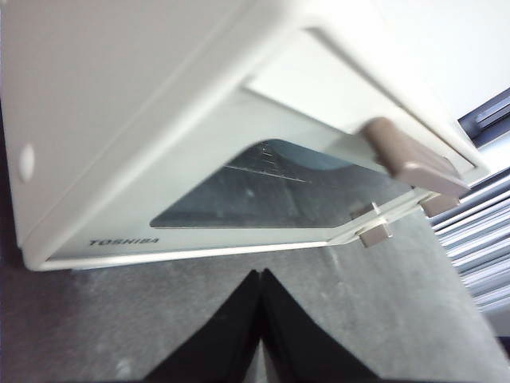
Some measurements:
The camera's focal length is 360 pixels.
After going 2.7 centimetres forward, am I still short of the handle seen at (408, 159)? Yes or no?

Yes

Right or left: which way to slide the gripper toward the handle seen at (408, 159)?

right

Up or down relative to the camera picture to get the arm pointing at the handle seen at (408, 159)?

up

